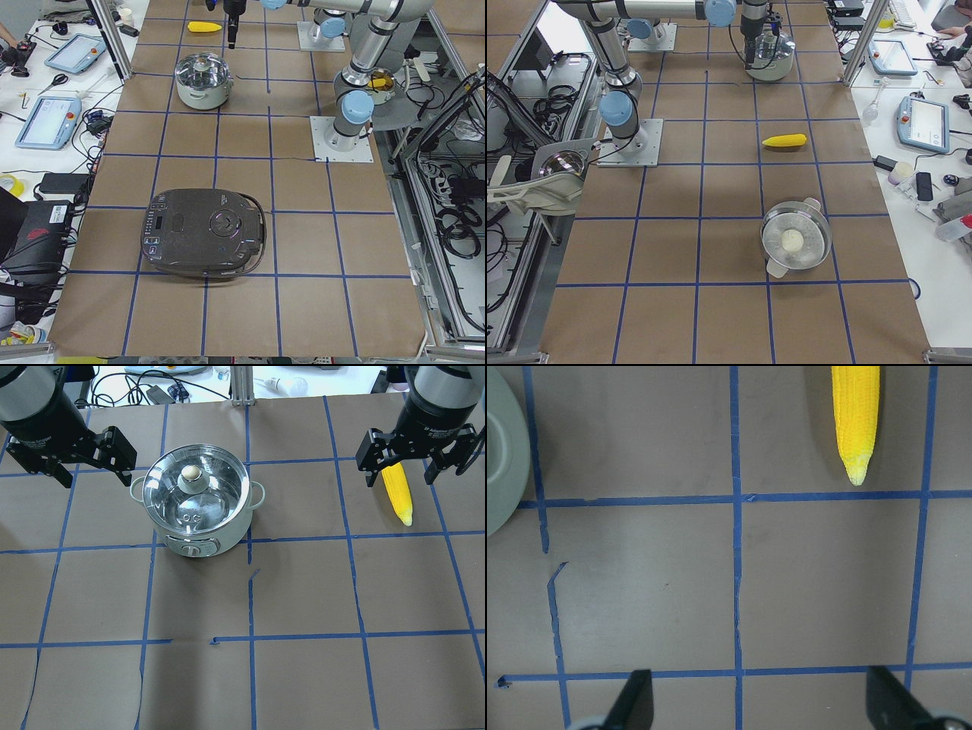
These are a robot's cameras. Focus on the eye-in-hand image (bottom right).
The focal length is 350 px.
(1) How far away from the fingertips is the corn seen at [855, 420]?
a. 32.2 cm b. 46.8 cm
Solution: a.
